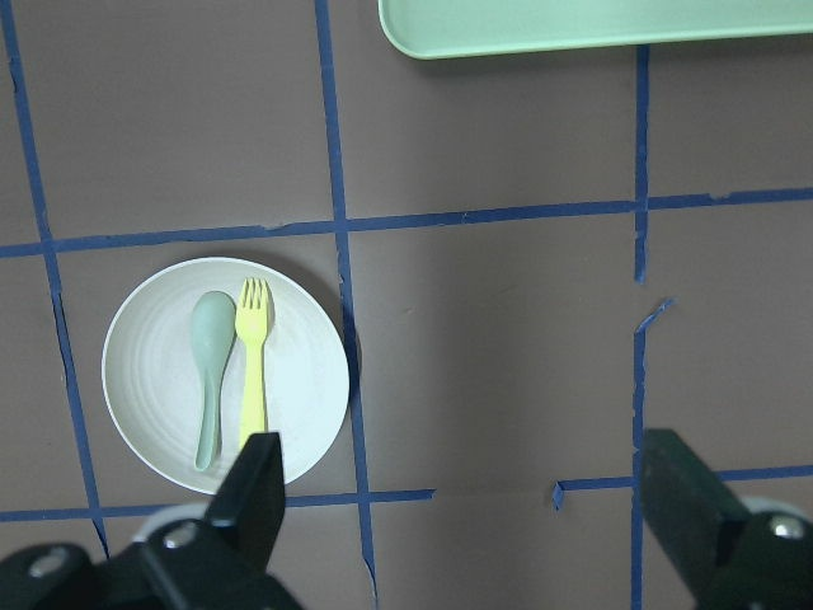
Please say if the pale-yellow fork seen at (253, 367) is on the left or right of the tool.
left

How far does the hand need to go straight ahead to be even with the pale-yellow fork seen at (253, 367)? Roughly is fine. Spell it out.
thirty-one centimetres

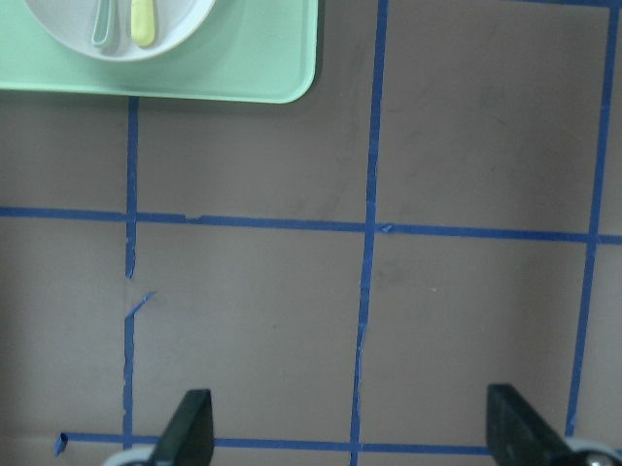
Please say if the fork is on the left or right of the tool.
left

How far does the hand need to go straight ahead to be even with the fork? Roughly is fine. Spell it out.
twenty-nine centimetres

